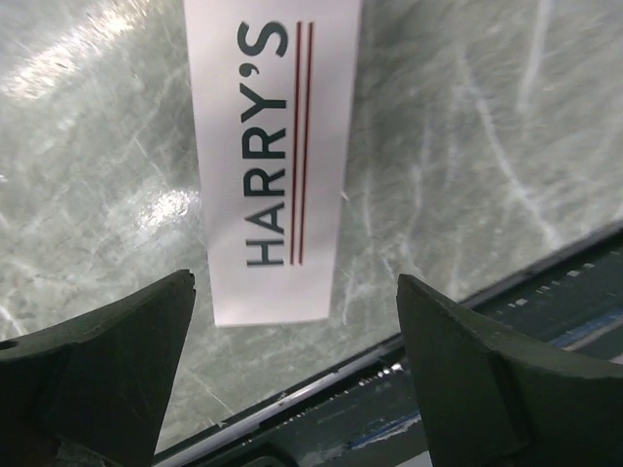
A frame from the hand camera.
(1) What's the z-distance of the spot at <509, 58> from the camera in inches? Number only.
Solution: 6.8
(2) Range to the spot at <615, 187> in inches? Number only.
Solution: 8.8
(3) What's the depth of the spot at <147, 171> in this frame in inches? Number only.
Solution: 6.8
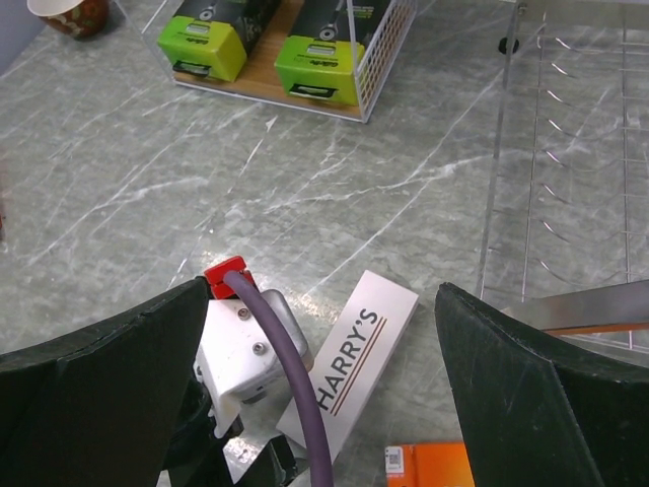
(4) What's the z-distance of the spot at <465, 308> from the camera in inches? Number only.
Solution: 4.5
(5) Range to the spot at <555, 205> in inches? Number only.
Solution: 16.3
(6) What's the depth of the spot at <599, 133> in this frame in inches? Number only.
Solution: 17.1
